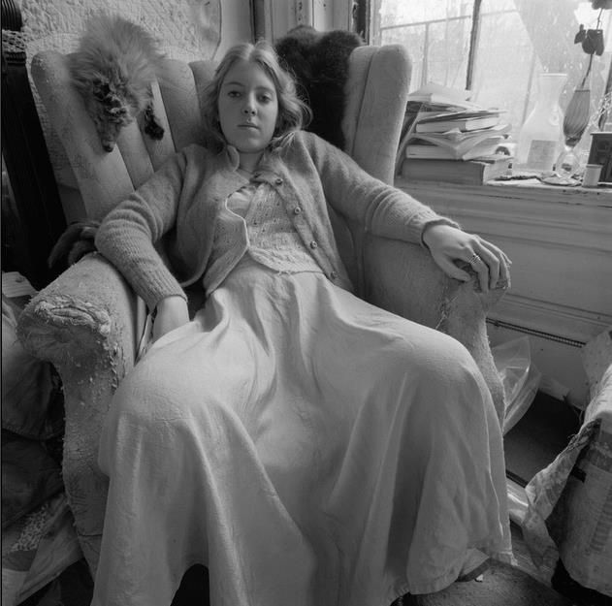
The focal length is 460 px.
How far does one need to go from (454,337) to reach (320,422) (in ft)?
1.14

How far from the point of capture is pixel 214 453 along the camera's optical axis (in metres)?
0.71

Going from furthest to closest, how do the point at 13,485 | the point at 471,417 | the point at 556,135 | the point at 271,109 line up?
the point at 556,135 > the point at 271,109 > the point at 13,485 > the point at 471,417

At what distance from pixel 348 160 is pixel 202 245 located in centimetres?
49

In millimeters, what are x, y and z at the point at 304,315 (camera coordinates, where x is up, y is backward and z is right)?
(-27, -980, -4)

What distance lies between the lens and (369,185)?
4.06 feet

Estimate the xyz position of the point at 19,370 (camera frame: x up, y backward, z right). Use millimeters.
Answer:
(-151, -1024, -638)

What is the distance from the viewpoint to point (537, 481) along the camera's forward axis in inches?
39.6

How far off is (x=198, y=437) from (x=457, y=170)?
128cm

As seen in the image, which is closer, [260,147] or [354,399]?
[354,399]

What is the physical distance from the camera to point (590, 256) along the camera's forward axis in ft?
4.79

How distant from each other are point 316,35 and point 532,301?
45.0 inches

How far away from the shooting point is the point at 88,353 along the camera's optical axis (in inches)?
31.4

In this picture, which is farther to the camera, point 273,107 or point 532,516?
point 273,107

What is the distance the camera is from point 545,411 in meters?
1.61

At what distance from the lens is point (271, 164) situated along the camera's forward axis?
1214 mm

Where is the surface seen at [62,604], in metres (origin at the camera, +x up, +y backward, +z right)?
(-0.66, -1.01, -0.54)

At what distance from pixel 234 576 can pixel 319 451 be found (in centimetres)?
23

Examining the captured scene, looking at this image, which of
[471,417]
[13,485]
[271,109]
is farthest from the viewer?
[271,109]

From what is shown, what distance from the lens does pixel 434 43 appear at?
1.83 meters

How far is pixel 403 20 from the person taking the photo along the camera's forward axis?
1.87 metres

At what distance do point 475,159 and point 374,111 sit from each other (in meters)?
0.45
